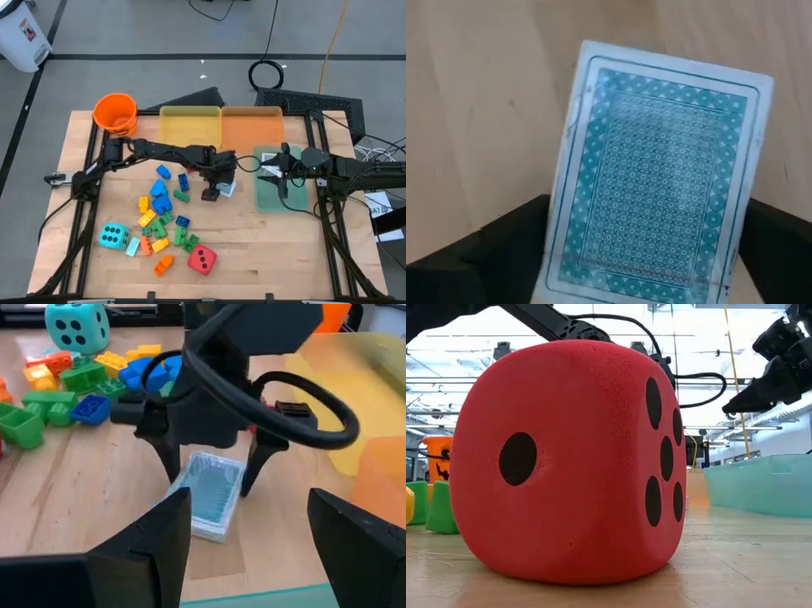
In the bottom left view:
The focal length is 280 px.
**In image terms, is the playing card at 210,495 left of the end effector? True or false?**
True.

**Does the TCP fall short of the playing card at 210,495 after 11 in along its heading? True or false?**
False.

